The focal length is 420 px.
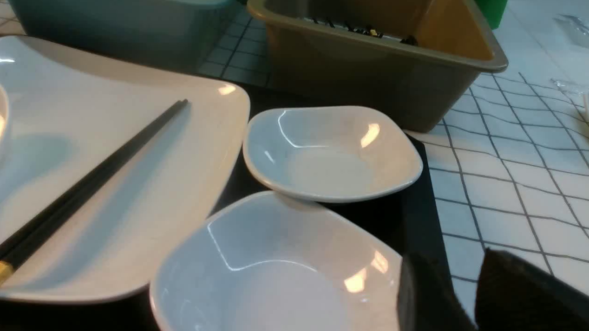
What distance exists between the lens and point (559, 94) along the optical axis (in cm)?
55.8

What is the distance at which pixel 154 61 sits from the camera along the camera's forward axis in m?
0.434

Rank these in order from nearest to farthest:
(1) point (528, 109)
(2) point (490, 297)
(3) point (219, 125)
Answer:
(2) point (490, 297) → (3) point (219, 125) → (1) point (528, 109)

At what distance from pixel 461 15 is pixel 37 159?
46.1cm

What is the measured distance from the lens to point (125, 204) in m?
0.295

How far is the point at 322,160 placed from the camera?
0.366 meters

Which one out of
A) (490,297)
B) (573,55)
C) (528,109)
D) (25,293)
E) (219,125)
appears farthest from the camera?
(573,55)

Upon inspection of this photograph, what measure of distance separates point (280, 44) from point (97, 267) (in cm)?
24.4

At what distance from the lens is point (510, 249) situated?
328 mm

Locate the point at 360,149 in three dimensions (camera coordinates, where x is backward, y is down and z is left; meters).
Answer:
(-0.377, -0.014, -0.059)

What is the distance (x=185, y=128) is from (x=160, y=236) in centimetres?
12.1

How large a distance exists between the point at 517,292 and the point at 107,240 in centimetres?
24.7

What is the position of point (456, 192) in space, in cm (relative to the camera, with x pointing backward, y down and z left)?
(-37.2, 2.4, -14.4)

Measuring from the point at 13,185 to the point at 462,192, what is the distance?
1.153ft

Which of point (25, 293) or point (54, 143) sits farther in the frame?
point (54, 143)

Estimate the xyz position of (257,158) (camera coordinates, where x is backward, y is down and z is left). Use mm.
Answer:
(-325, -6, 28)

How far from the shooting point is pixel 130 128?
0.359 m

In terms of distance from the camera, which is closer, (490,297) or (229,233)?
(490,297)

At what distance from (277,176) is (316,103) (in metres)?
0.125

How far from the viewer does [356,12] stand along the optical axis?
62.1 centimetres

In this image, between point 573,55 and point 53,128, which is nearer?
point 53,128

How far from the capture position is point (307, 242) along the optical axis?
28.3cm

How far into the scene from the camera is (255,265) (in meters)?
0.273
